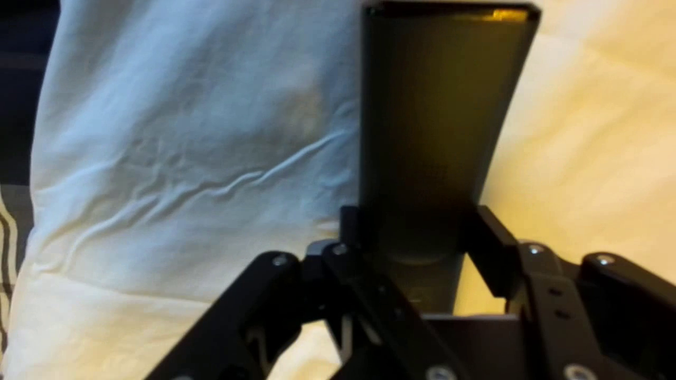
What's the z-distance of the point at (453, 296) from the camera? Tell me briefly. 176 millimetres or so.
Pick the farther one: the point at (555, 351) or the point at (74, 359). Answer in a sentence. The point at (74, 359) lies farther out.
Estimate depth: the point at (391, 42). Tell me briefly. Maybe 112 millimetres.
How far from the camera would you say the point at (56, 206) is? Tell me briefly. Close to 190 millimetres.
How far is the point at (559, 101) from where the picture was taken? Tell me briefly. 181 millimetres, roughly.
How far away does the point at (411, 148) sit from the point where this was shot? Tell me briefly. Maybe 131 millimetres.
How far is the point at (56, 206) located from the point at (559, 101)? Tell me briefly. roughly 247 millimetres
